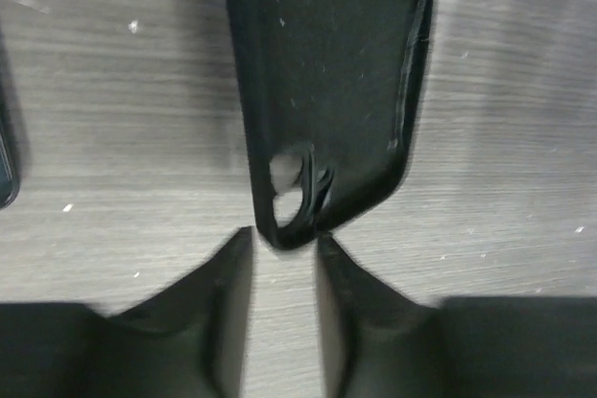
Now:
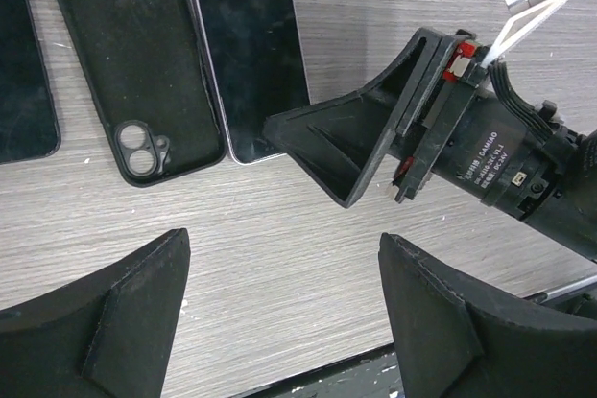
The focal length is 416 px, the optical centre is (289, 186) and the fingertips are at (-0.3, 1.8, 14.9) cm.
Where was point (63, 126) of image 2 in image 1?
[27, 153]
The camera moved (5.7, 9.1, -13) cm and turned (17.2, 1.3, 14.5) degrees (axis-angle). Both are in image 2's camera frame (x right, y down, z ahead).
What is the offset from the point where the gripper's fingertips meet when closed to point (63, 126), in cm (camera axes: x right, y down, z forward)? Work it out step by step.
Match in image 1: (27, 153)
Lens distortion: small
Corrected for the turn = (27, 153) rotated by (-17.2, -1.3, -14.5) degrees = (17, 352)
Parallax in y = 352 - 126 = 226 px
Pixels from centre = 352 - 186 = 166 px
Depth = (focal length * move down - pixels from centre * move ahead) / parallax = (416 * 9.1 - 166 * (-13)) / 226 = (3785.6 - (-2158)) / 226 = 5943.6 / 226 = 26.3 cm
Right of the camera = (x - centre x) * depth / focal length = (63 - 289) * 26.3 / 416 = -14.3 cm
Down from the camera = (y - centre y) * depth / focal length = (126 - 186) * 26.3 / 416 = -3.8 cm
Offset = (right, down, depth) - fingertips = (-14.3, -3.8, 26.3) - (-0.3, 1.8, 14.9) = (-14.0, -5.6, 11.4) cm
Between the fingers? no
